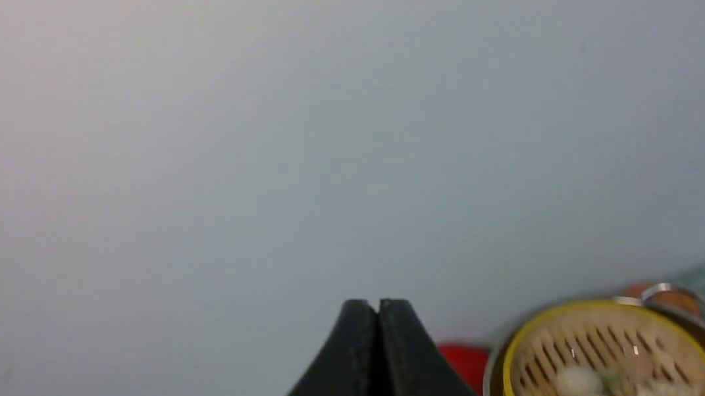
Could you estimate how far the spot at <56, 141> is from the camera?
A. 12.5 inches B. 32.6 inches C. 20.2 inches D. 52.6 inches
C
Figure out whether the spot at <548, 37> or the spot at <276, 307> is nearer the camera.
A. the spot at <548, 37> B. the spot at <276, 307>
A
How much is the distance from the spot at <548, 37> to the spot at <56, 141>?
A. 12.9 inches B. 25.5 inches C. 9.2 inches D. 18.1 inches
D
